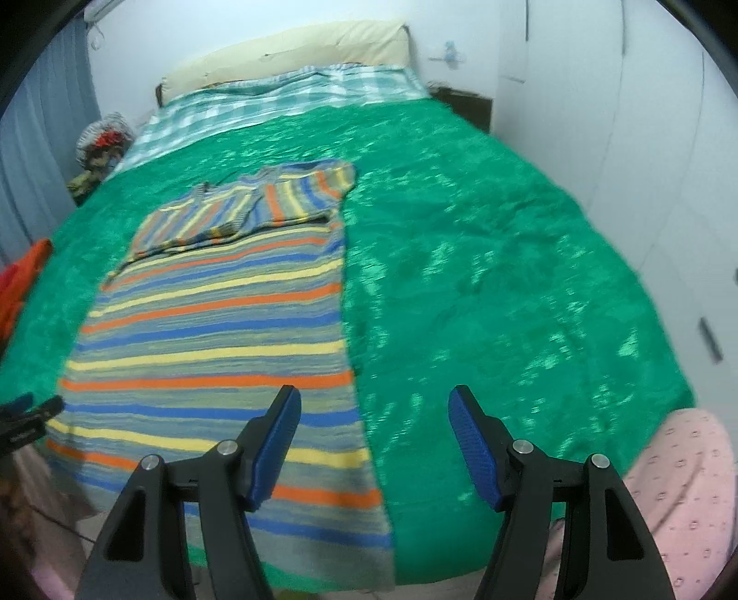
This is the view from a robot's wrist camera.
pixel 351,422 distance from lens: 164 millimetres
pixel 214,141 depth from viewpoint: 745 millimetres
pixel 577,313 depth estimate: 195 millimetres
